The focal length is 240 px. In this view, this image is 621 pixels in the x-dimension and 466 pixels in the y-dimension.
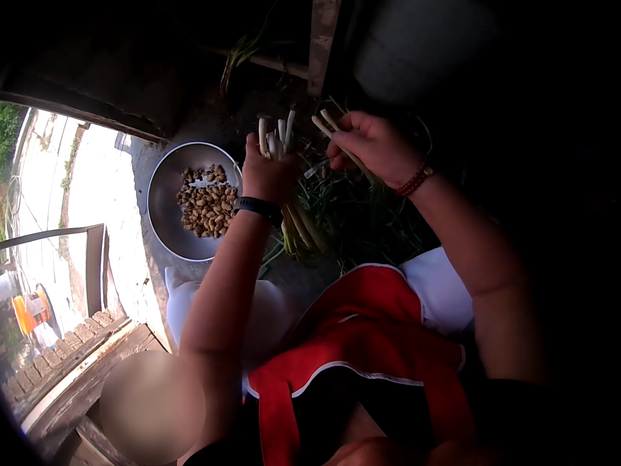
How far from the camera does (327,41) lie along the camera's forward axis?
0.314 metres

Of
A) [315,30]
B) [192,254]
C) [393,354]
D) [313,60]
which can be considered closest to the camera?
[393,354]

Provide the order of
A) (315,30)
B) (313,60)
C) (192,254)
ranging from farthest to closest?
(192,254)
(313,60)
(315,30)

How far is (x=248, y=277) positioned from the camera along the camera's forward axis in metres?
0.290

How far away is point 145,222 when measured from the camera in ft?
2.117

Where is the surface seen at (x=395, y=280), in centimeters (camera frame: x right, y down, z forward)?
(15.3, 8.6, 40.6)

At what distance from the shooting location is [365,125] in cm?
26.2

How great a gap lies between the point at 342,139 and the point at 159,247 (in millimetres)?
672

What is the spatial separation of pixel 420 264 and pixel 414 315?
94 mm

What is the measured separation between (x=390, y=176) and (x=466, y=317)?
0.871 ft

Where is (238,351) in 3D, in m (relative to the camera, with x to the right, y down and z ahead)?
(-0.099, 0.157, 0.280)

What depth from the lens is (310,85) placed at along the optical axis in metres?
0.520

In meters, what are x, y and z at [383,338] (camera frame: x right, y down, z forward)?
(0.076, 0.112, 0.225)

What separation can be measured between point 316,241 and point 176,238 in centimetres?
46.2

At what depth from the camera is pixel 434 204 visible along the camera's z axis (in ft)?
0.809

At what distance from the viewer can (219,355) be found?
24.6 centimetres

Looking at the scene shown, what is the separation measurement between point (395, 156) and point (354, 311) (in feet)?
0.982

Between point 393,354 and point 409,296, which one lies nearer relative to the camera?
point 393,354

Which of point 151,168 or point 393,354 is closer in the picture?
point 393,354

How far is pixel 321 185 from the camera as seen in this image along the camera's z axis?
0.614 meters

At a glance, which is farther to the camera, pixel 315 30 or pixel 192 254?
pixel 192 254

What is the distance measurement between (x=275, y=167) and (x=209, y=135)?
0.447 m

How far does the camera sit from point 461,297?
313 millimetres
